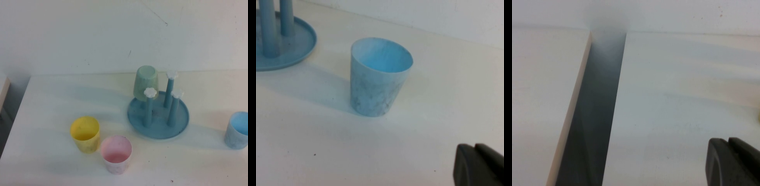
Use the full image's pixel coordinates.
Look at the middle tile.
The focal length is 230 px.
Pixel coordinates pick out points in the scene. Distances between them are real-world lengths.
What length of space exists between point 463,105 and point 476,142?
75mm

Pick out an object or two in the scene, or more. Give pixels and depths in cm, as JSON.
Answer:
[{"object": "blue cup", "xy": [379, 75], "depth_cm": 25.9}]

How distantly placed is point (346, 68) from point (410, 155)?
0.182 meters

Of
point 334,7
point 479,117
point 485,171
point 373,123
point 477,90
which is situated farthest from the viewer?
point 334,7

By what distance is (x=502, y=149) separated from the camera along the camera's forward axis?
334 millimetres

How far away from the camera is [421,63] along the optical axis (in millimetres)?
458

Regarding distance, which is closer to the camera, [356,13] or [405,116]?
[405,116]

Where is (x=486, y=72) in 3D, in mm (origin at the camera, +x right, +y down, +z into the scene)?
(219, -51, 484)

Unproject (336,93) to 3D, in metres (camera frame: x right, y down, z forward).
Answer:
(-0.062, -0.006, 0.341)

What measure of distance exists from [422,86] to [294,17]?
284mm

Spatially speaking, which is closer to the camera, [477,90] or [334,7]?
[477,90]

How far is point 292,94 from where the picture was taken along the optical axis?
322mm

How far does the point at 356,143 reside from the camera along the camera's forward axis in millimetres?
286

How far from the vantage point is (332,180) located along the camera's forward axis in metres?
0.246

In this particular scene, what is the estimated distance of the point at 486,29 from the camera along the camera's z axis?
56.6cm

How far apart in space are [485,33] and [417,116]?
0.356 meters

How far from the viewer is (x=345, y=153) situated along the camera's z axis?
272 millimetres

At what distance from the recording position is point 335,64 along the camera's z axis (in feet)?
1.293
